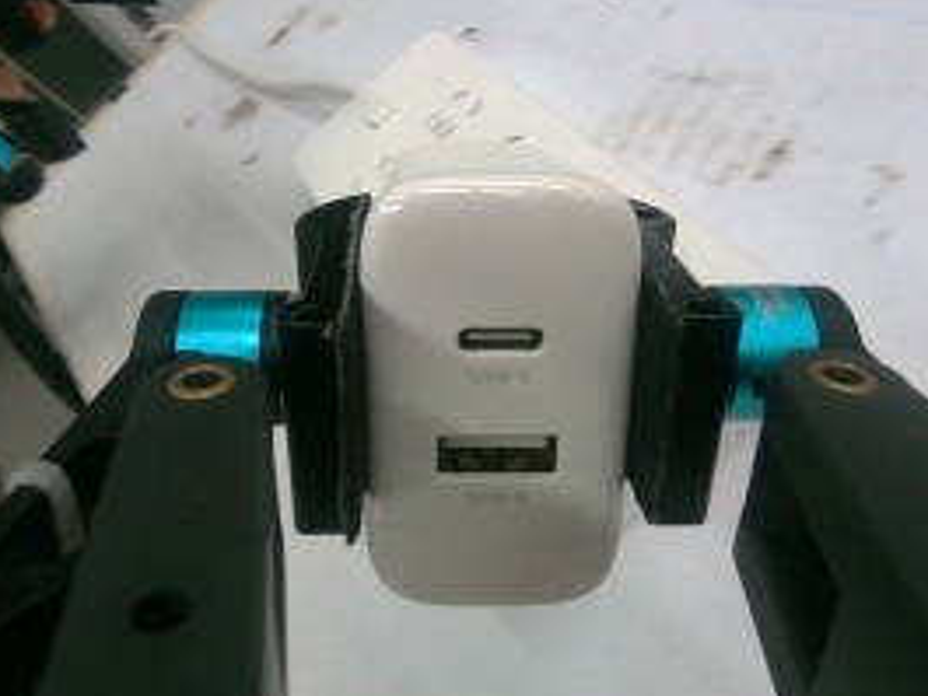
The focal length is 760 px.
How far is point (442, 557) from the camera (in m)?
0.101
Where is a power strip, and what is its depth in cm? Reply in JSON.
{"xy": [439, 99], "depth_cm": 30.1}
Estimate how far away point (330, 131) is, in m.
0.332
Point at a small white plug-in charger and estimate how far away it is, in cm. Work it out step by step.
Location: (495, 250)
Opposite edges: (369, 374), (628, 374)
Size in the image = 628 - 369 = 259 px
True size ≈ 3.3 cm
Depth = focal length · true size / size in the image = 760 · 3.3 / 259 = 9.7 cm
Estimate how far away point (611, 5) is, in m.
0.324
